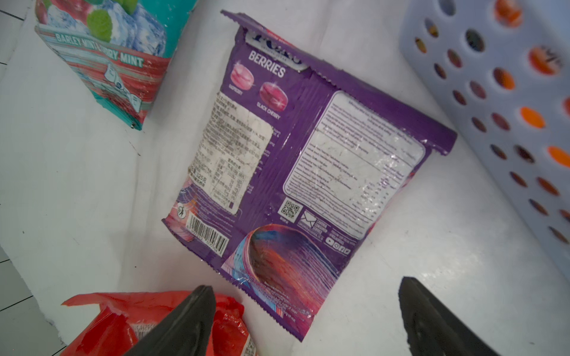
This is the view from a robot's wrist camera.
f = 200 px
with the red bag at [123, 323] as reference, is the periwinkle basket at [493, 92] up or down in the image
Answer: up
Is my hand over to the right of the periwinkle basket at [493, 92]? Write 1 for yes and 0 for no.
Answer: 0
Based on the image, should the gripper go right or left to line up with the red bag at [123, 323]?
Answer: left
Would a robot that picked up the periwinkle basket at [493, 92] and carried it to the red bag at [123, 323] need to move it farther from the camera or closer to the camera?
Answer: farther
